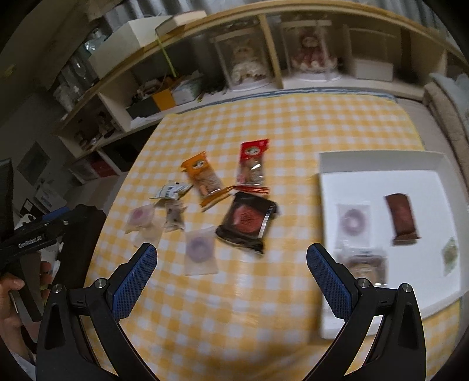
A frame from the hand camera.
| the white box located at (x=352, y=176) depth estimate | 26.4 cm |
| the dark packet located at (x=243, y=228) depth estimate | 25.3 cm |
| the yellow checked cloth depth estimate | 19.8 cm |
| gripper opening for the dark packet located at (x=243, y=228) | 6.4 cm |
